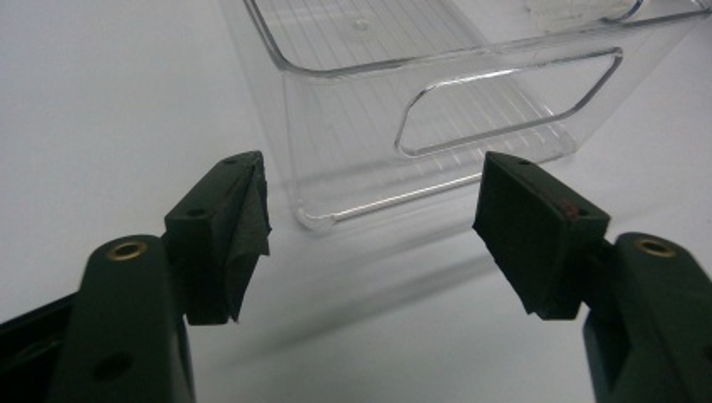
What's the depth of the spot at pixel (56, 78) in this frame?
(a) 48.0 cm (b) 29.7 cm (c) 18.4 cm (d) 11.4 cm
(c) 18.4 cm

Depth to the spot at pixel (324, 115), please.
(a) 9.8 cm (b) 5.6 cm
(a) 9.8 cm

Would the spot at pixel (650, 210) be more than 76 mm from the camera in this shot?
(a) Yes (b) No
(a) Yes

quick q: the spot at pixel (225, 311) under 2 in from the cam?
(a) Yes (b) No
(b) No

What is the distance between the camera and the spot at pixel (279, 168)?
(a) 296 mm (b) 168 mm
(b) 168 mm

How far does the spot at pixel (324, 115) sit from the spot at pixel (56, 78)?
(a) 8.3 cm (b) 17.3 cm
(b) 17.3 cm

